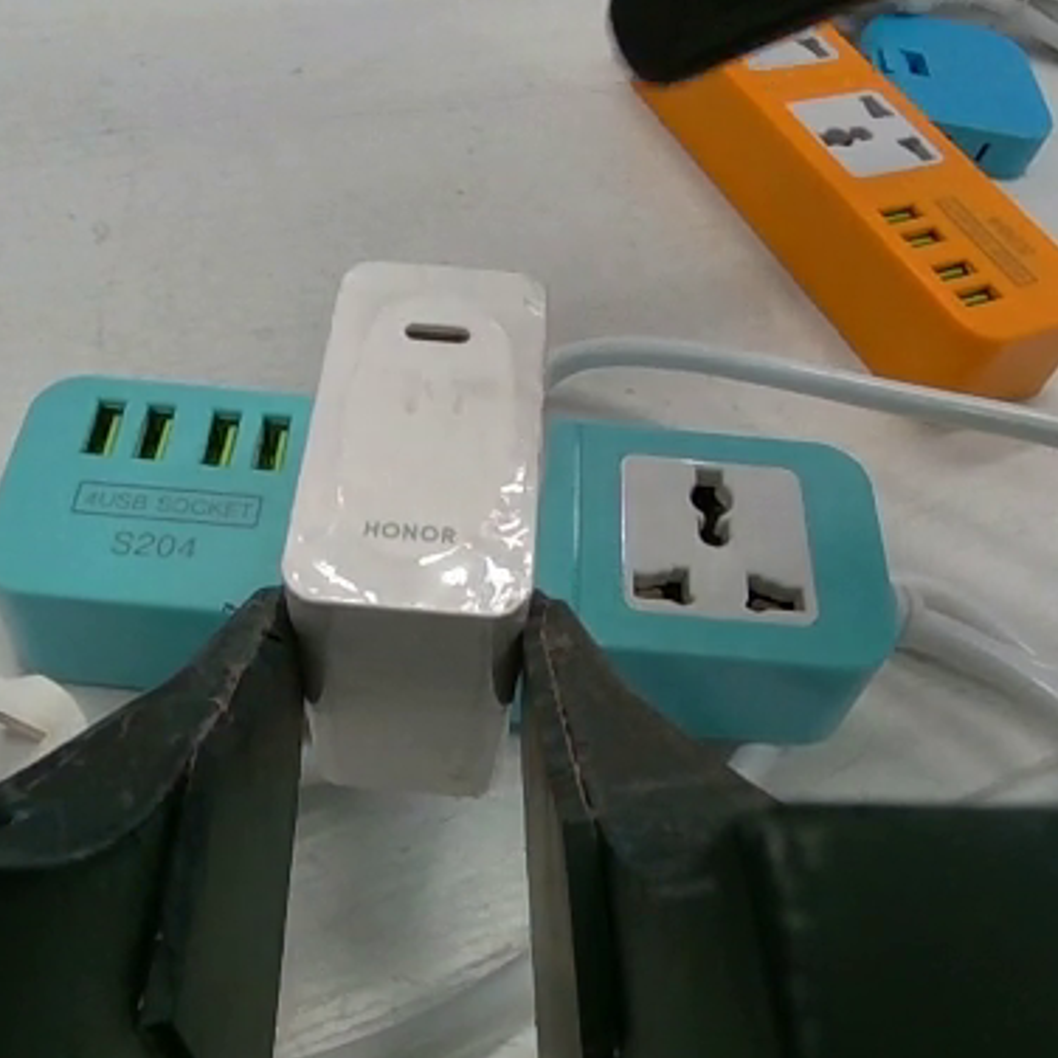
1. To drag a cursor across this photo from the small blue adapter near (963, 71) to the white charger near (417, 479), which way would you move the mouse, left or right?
left
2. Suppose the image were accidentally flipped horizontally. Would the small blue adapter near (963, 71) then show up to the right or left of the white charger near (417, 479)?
left
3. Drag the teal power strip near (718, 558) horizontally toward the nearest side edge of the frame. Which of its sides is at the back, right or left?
left
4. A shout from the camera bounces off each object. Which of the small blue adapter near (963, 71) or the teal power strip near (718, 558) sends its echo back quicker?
the teal power strip
